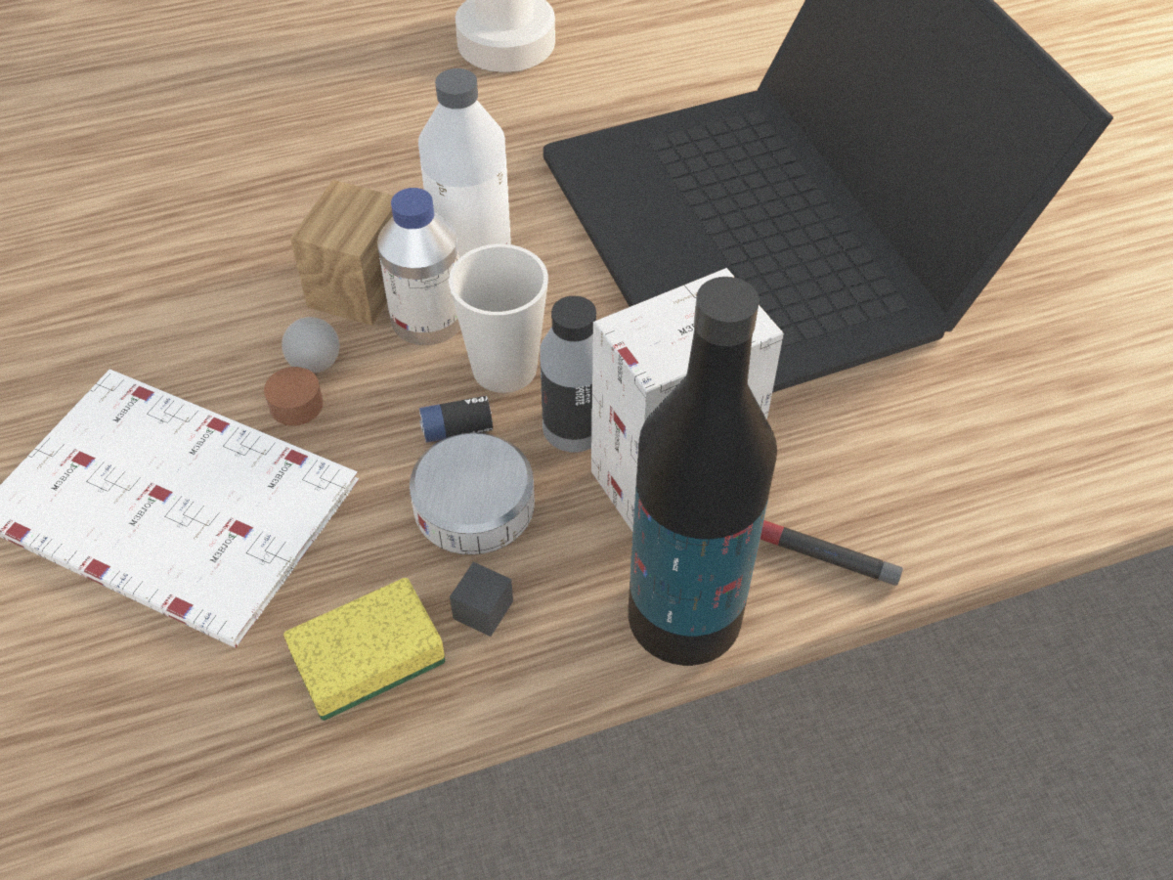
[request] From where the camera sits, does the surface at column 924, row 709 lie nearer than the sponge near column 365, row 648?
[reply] no
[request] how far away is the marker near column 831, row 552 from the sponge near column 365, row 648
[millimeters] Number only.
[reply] 316
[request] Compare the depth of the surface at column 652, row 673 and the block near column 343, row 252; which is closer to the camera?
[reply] surface at column 652, row 673
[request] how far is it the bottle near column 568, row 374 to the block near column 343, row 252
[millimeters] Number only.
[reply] 212
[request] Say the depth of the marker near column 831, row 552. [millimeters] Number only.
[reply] 851
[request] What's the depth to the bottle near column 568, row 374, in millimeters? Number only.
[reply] 849
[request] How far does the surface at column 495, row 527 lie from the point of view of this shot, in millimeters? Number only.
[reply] 839
